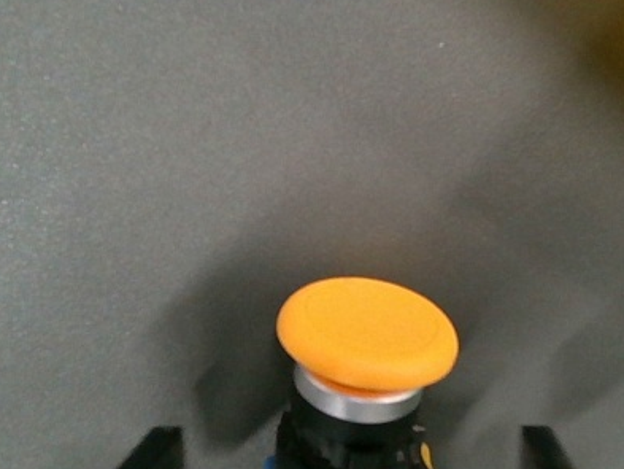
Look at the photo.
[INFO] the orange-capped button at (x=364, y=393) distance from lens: 12.7 cm.
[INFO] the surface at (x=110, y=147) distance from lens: 14.0 cm.
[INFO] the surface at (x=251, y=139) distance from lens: 14.0 cm.
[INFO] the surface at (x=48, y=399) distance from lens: 15.9 cm.
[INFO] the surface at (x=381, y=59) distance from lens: 13.4 cm.
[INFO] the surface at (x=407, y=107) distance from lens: 13.8 cm.
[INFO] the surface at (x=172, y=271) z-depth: 14.9 cm.
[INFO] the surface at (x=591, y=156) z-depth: 14.1 cm.
